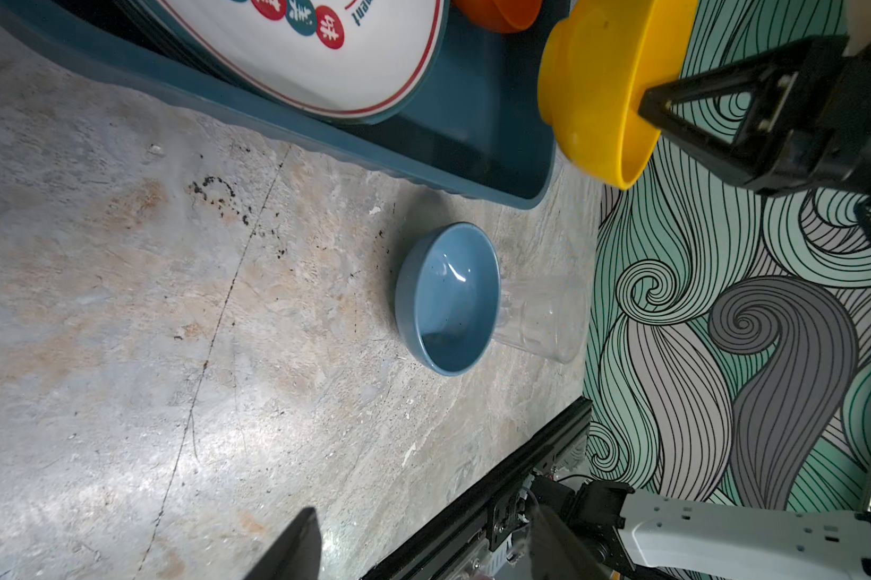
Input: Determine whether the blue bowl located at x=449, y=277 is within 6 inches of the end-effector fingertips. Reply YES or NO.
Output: NO
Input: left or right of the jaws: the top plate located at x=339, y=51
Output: left
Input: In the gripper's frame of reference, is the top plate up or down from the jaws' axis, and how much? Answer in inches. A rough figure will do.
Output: 5 up
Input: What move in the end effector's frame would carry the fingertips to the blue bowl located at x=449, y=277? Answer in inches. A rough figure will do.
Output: 1 right, then 1 down, then 10 forward
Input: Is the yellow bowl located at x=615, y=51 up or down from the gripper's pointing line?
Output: up
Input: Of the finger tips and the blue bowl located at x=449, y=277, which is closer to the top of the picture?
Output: the blue bowl located at x=449, y=277
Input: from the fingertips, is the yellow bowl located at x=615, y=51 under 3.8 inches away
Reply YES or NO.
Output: NO
